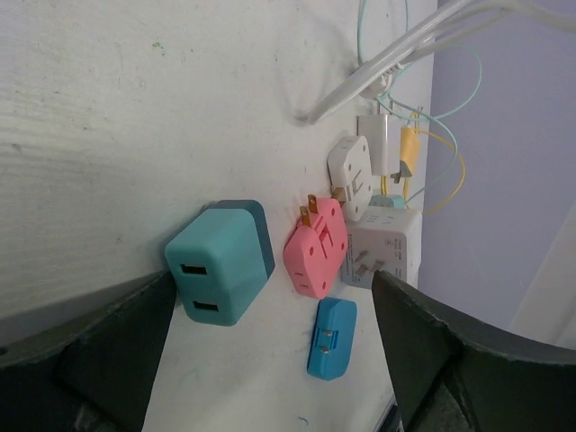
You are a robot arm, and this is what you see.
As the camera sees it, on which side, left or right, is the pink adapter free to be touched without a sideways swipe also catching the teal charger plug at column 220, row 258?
right
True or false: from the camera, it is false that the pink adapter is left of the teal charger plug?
true
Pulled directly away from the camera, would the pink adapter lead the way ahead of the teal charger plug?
yes
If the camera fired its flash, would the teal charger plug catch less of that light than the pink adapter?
no
